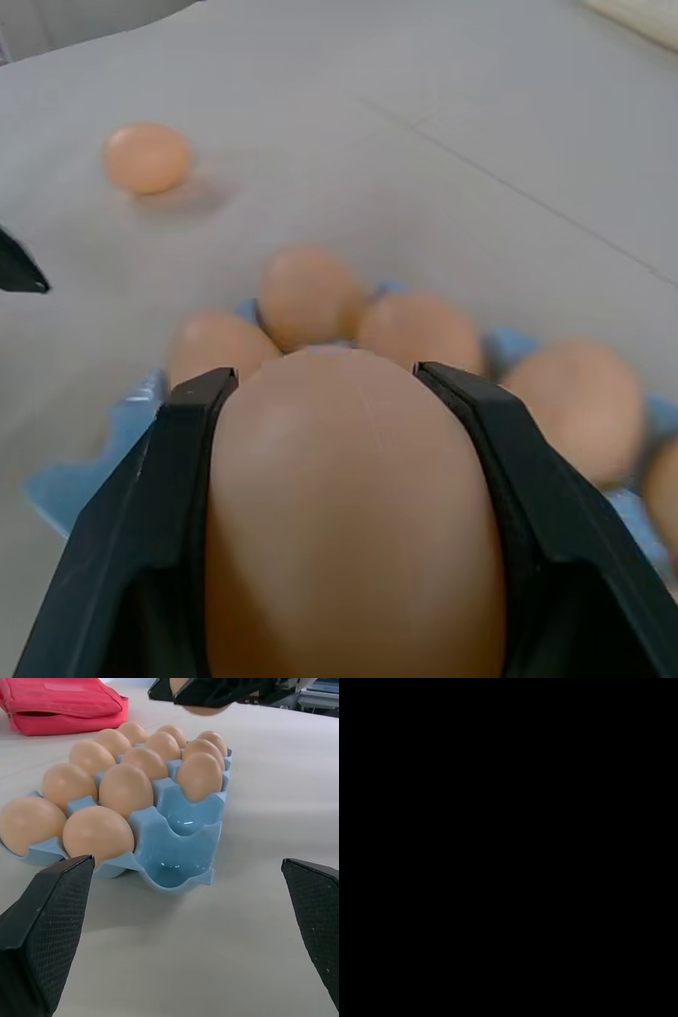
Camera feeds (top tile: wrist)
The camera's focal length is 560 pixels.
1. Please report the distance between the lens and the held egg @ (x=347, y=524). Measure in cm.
6.0
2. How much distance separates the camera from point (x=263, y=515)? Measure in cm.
6.1
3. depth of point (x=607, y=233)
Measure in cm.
29.6
